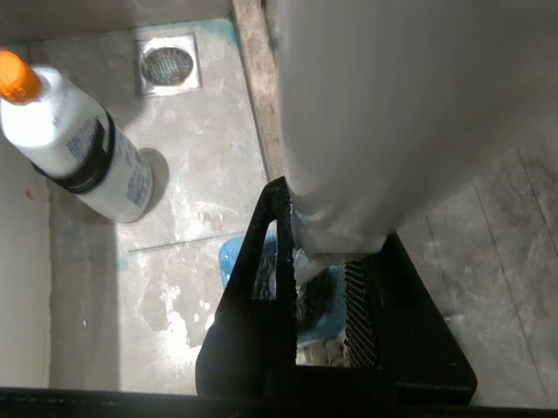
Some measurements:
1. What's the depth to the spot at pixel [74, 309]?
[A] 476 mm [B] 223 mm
[A] 476 mm
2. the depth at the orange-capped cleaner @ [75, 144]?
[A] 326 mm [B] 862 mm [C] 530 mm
[A] 326 mm
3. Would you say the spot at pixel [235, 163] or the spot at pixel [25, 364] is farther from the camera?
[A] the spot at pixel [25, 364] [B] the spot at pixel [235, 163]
[B] the spot at pixel [235, 163]
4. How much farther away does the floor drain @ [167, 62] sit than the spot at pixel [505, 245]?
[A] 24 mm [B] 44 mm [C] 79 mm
[C] 79 mm
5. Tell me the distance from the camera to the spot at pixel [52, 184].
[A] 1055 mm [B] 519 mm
[B] 519 mm
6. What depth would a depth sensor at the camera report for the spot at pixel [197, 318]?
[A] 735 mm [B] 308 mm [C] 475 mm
[C] 475 mm
